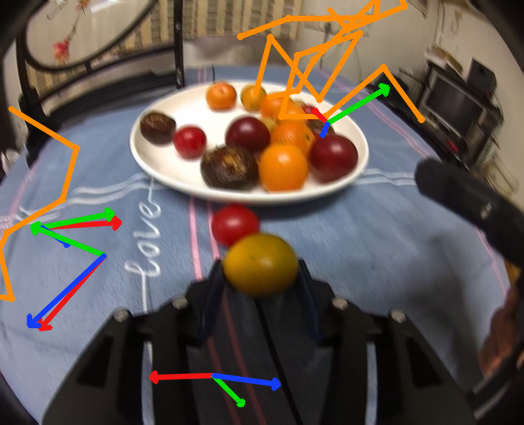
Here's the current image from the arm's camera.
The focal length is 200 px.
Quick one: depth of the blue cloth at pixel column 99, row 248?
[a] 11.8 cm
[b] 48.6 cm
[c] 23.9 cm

[a]

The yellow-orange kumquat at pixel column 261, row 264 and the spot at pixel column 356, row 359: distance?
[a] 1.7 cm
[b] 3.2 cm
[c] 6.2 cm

[c]

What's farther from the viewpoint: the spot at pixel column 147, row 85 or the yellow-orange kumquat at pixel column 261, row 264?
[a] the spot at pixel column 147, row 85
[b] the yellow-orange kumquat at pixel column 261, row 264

[a]

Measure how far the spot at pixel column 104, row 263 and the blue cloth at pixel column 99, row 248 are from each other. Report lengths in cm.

1.6 cm

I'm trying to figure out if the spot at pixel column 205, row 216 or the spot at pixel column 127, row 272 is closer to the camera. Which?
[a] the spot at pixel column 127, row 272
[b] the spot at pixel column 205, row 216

[a]

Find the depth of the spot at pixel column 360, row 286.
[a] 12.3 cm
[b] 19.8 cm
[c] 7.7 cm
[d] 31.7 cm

[a]

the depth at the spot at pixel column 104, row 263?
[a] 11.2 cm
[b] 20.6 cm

[a]

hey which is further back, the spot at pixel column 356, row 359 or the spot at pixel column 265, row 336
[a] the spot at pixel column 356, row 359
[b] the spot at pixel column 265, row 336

[b]

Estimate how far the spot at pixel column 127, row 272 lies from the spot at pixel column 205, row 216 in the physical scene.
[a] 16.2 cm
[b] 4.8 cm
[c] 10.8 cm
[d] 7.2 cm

[d]

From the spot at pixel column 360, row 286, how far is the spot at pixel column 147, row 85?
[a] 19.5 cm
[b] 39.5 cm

[b]

